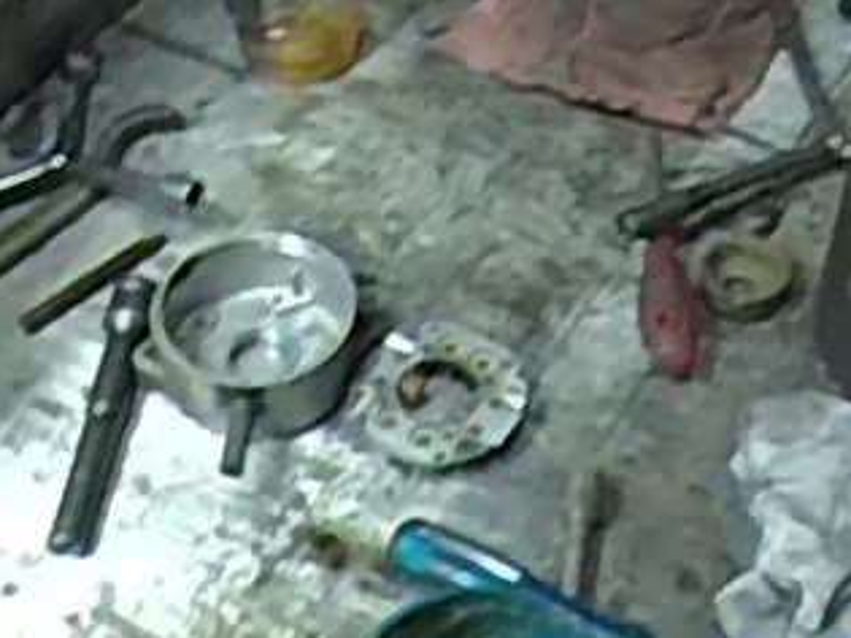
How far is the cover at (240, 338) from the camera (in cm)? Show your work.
Endpoints: (240, 230), (240, 475)
Physical span ~ 10.1 cm
Span in the image = 475 - 230 = 245 px
Focal length ~ 1660 px
Distance = focal length * physical span / span in the image = 1660 * 10.1 / 245 = 68.4 cm
